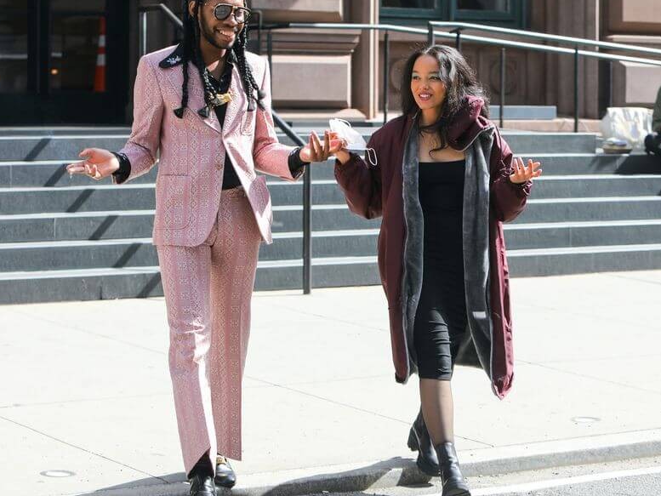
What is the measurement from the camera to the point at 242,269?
627 centimetres

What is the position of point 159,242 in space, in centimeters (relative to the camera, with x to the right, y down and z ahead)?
(-69, -2, 617)

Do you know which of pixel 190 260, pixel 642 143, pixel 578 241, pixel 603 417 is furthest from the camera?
pixel 642 143

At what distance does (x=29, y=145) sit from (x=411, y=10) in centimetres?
626

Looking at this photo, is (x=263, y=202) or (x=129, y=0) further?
(x=129, y=0)

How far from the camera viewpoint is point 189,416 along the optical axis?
6.02m

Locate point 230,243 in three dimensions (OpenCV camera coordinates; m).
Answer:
(-0.41, -0.02, 6.23)

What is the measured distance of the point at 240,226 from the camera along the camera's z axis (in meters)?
6.23

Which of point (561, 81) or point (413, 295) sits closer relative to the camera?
point (413, 295)

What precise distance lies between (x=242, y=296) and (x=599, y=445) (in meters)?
2.07

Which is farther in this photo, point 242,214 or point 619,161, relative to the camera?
point 619,161

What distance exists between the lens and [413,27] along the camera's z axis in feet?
58.1

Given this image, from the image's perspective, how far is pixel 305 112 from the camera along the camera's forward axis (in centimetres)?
1600

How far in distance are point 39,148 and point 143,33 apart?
1.45 metres

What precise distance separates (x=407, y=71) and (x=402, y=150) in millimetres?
358

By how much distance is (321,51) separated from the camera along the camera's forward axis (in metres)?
16.0

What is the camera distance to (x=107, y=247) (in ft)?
39.1

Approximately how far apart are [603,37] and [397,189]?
12185 millimetres

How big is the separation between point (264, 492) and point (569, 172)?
9.33m

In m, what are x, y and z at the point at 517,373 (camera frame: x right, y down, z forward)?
(1.11, 0.74, 9.11)

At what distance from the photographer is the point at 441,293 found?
6.53 metres

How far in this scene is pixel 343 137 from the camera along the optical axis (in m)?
6.05

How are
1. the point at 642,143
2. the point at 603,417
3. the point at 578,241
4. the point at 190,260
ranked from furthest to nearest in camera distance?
the point at 642,143 → the point at 578,241 → the point at 603,417 → the point at 190,260
